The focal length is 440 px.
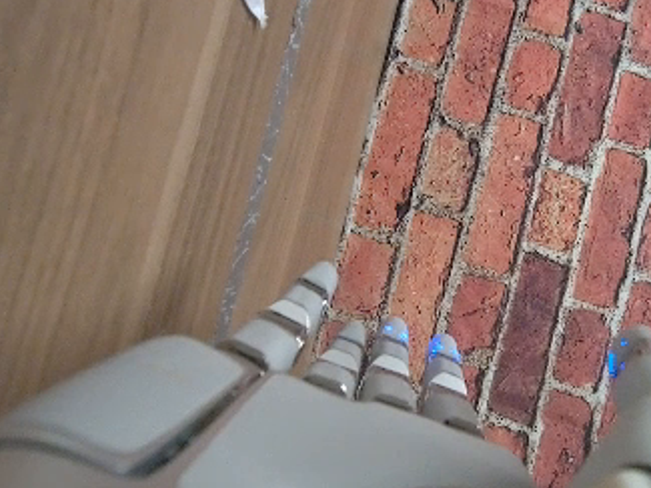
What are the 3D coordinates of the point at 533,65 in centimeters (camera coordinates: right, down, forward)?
(25.9, -20.6, 53.1)

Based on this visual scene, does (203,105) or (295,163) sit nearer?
(203,105)

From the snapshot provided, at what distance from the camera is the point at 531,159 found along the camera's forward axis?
0.511 metres

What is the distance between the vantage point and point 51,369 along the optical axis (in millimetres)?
164

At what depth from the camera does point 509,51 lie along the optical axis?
1.771ft

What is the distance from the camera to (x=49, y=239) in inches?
6.07

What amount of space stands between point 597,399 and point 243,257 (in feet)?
1.405

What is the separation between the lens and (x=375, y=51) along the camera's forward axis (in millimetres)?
499

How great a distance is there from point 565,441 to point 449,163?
13.23 inches

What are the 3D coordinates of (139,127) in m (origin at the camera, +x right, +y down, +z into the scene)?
(-0.061, -0.036, 0.181)

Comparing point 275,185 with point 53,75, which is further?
point 275,185

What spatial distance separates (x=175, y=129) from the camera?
0.657ft

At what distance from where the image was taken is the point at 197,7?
19.8 cm

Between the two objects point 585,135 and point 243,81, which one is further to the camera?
point 585,135

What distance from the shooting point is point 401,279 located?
1.698ft

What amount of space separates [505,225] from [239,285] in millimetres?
343

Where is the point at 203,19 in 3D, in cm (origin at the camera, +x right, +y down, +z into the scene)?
(-4.4, -8.1, 20.3)

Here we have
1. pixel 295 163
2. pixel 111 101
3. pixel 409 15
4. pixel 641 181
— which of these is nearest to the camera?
pixel 111 101

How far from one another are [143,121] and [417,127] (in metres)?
0.413

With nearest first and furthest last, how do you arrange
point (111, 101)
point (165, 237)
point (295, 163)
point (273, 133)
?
point (111, 101) → point (165, 237) → point (273, 133) → point (295, 163)

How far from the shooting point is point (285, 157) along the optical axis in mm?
321

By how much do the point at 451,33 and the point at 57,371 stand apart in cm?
54.1

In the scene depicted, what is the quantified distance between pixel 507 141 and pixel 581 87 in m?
0.114
